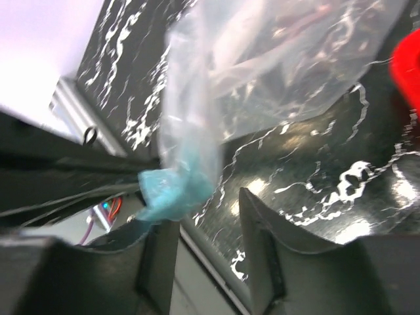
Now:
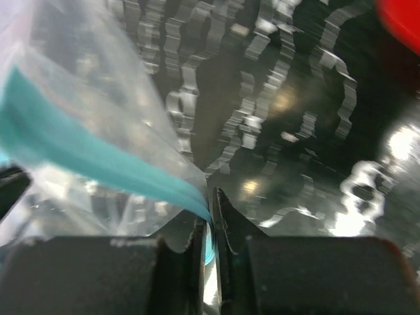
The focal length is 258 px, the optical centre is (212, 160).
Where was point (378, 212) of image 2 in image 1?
[359, 197]
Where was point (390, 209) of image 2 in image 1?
[367, 196]
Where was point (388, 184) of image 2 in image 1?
[371, 178]
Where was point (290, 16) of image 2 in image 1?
[339, 53]
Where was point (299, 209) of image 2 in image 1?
[306, 184]
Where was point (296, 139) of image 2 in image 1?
[319, 135]
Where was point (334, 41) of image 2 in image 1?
[363, 77]
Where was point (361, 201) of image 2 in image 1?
[349, 185]
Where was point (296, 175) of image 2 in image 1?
[311, 160]
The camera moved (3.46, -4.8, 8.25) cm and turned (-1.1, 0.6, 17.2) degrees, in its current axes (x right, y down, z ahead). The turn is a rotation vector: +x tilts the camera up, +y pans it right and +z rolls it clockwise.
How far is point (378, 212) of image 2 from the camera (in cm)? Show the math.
Same point in image 1: (359, 197)
Lens distortion: small
Corrected for the turn = (359, 197) rotated by (1.1, -0.6, -17.2) degrees = (359, 147)
Disparity in y = 147 - 212 = -65 px
Pixels from centre = 147 - 160 = -13 px
Depth = (focal length * move down - pixels from centre * move ahead) / disparity = (258 * (-4.8) - (-13) * 8.25) / (-65) = (-1238.4 - (-107.25)) / (-65) = -1131.15 / (-65) = 17.4 cm
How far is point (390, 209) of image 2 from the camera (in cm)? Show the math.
Same point in image 1: (367, 196)
Lens distortion: small
Corrected for the turn = (367, 196) rotated by (1.1, -0.6, -17.2) degrees = (366, 144)
Disparity in y = 144 - 209 = -65 px
Pixels from centre = 144 - 160 = -16 px
Depth = (focal length * move down - pixels from centre * move ahead) / disparity = (258 * (-4.8) - (-16) * 8.25) / (-65) = (-1238.4 - (-132)) / (-65) = -1106.4 / (-65) = 17.0 cm
